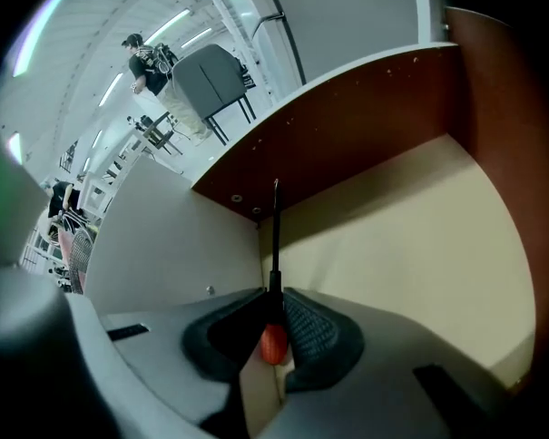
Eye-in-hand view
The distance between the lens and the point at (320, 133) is 93 mm.
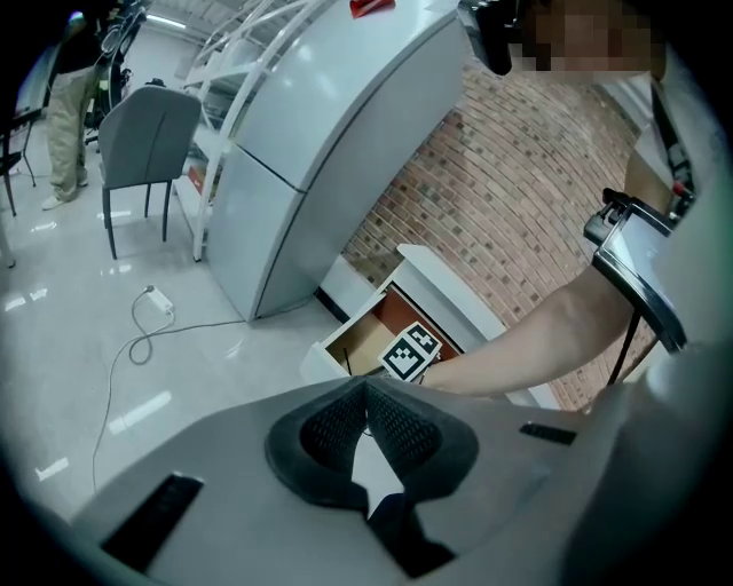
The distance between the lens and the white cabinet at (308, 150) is 381 mm.
